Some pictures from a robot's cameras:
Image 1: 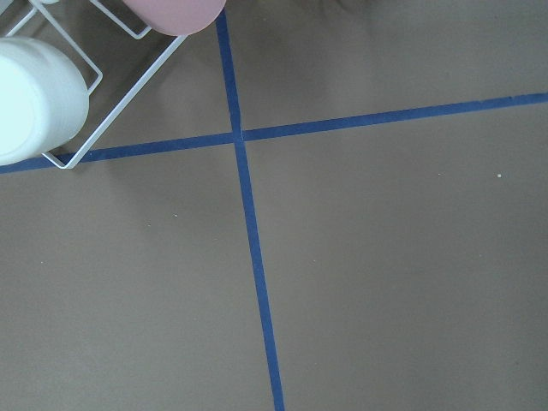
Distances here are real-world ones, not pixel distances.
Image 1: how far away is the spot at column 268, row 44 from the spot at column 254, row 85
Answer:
~1.5 inches.
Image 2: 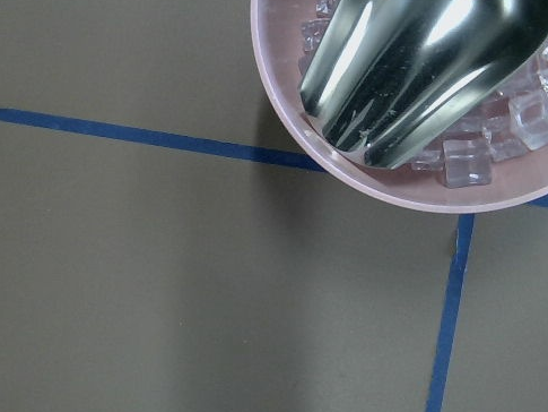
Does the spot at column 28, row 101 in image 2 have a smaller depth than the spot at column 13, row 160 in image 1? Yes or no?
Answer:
No.
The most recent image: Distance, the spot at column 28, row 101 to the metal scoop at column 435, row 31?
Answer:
~11.1 inches.
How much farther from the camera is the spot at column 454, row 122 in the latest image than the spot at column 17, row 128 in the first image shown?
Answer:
2.6 inches.
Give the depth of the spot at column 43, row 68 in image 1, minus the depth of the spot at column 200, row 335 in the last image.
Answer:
-5.7 inches.
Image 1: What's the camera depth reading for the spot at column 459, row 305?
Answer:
~15.5 inches.
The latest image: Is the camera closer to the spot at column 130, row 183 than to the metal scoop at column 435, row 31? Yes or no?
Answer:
No.
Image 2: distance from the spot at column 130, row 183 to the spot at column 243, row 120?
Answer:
~3.6 inches.
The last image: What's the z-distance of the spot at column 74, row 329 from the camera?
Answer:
~14.9 inches.
